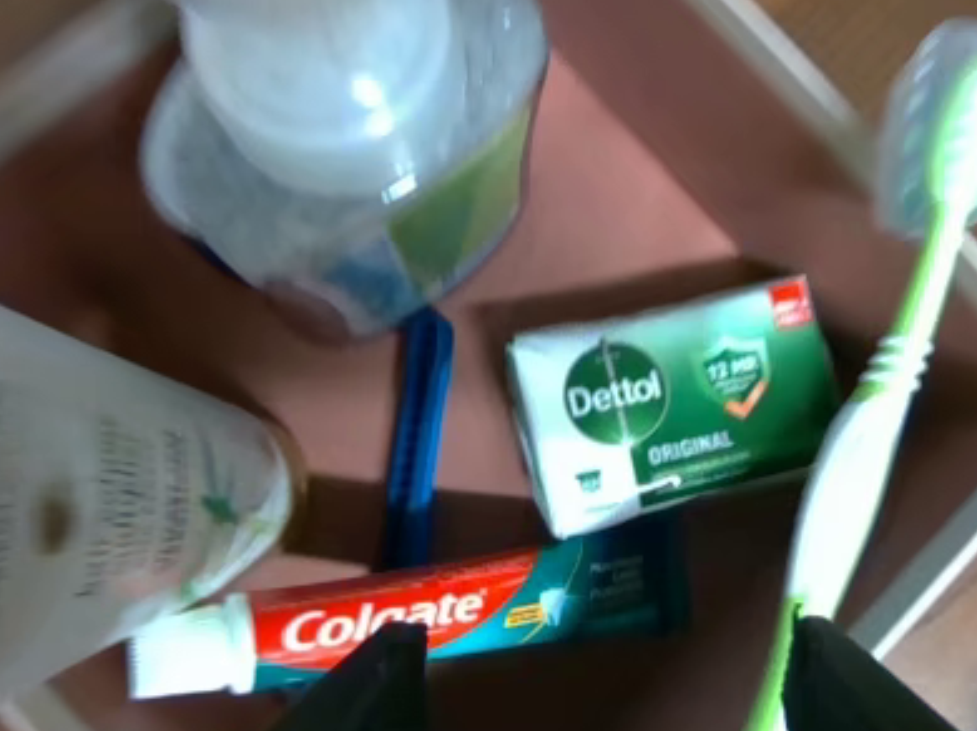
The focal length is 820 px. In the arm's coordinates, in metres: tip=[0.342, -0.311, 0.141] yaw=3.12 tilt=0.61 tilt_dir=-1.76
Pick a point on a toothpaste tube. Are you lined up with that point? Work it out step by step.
Toothpaste tube: pixel (591, 586)
Where the gripper would land if it went straight down: (531, 570)
Offset right in the image ≈ 0.016 m
Offset up in the image ≈ -0.006 m
Image right, in the arm's axes = (cos(yaw), sin(yaw)) = (cos(3.12), sin(3.12)) = (-1.000, 0.022)
Image up, in the arm's axes = (-sin(yaw), cos(yaw)) = (-0.022, -1.000)
Move = offset right × image right + offset up × image up = 0.016 × (-1.000, 0.022) + (-0.006) × (-0.022, -1.000) = (-0.016, 0.006) m
Target = tip + move = (0.342, -0.311) + (-0.016, 0.006) = (0.326, -0.305) m
Distance to move = √((-0.016)² + 0.006²) = 0.017 m
Lined up (within 0.02 m)? 0.017 < 0.02, so yes
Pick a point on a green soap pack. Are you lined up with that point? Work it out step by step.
Green soap pack: pixel (674, 398)
Where the gripper would land if it went straight down: (531, 570)
Offset right in the image ≈ 0.037 m
Offset up in the image ≈ 0.045 m
Image right, in the arm's axes = (cos(yaw), sin(yaw)) = (cos(3.12), sin(3.12)) = (-1.000, 0.022)
Image up, in the arm's axes = (-sin(yaw), cos(yaw)) = (-0.022, -1.000)
Move = offset right × image right + offset up × image up = 0.037 × (-1.000, 0.022) + 0.045 × (-0.022, -1.000) = (-0.038, -0.044) m
Target = tip + move = (0.342, -0.311) + (-0.038, -0.044) = (0.304, -0.355) m
Distance to move = √((-0.038)² + (-0.044)²) = 0.058 m
Lined up (within 0.02 m)? 0.058 ≥ 0.02, so no
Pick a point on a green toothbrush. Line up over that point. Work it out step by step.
Green toothbrush: pixel (948, 149)
Where the gripper would land if it went straight down: (531, 570)
Offset right in the image ≈ 0.068 m
Offset up in the image ≈ 0.081 m
Image right, in the arm's axes = (cos(yaw), sin(yaw)) = (cos(3.12), sin(3.12)) = (-1.000, 0.022)
Image up, in the arm's axes = (-sin(yaw), cos(yaw)) = (-0.022, -1.000)
Move = offset right × image right + offset up × image up = 0.068 × (-1.000, 0.022) + 0.081 × (-0.022, -1.000) = (-0.070, -0.080) m
Target = tip + move = (0.342, -0.311) + (-0.070, -0.080) = (0.272, -0.391) m
Distance to move = √((-0.070)² + (-0.080)²) = 0.106 m
Already lined up (within 0.02 m)? 0.106 ≥ 0.02, so no
